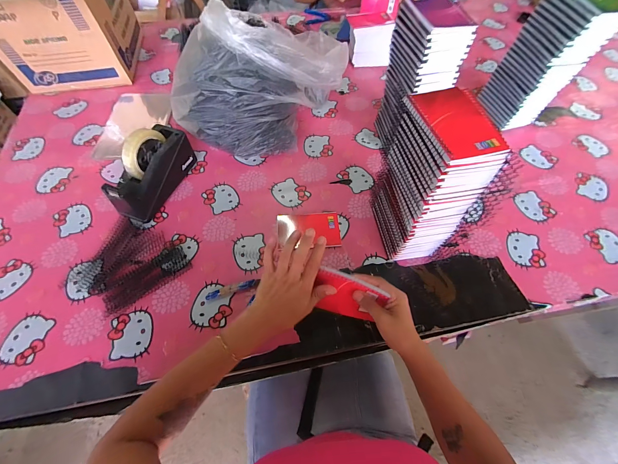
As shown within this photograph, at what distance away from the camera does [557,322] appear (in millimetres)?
1453

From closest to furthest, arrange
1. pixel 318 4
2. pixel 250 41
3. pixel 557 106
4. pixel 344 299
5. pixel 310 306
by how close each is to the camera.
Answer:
pixel 310 306 → pixel 344 299 → pixel 250 41 → pixel 557 106 → pixel 318 4

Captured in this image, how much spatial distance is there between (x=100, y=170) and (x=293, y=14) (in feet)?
3.075

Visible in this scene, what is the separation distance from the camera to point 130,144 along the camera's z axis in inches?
21.46

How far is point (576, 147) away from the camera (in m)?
0.746

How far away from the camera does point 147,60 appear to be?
0.923 meters

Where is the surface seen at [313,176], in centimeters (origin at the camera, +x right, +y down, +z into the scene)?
(1.1, -13.6, 67.4)

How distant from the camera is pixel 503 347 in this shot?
4.517 ft

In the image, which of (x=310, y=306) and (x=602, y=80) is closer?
(x=310, y=306)

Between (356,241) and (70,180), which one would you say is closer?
(356,241)

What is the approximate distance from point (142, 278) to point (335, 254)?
38.2cm

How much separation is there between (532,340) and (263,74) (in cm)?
169.1

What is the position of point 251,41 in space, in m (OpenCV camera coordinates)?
(-0.117, -0.385, 0.561)

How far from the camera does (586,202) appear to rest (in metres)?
0.661

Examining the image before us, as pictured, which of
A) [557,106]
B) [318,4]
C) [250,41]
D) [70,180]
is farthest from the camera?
[318,4]

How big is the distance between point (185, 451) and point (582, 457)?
1.747 m

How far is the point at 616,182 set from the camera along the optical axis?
27.03 inches

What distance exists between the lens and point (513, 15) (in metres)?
1.089

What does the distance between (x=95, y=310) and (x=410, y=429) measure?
67.0 cm

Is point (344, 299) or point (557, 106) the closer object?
point (344, 299)

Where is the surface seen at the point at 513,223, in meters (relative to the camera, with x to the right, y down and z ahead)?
(0.457, -0.019, 0.618)

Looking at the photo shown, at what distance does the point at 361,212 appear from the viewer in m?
0.624

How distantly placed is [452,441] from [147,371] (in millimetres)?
484
